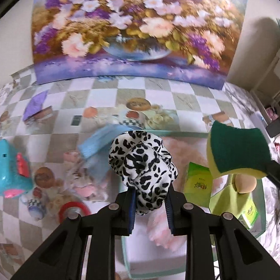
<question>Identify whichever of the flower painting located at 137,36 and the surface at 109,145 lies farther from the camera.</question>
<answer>the flower painting located at 137,36</answer>
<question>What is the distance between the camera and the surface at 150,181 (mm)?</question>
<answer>93 millimetres</answer>
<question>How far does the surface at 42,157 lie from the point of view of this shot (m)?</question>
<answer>0.205 metres</answer>
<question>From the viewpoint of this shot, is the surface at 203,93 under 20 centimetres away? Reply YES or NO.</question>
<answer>NO</answer>
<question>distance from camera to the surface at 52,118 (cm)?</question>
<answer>24.6 centimetres</answer>
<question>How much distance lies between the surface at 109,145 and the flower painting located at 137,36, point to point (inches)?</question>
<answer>10.6 inches</answer>
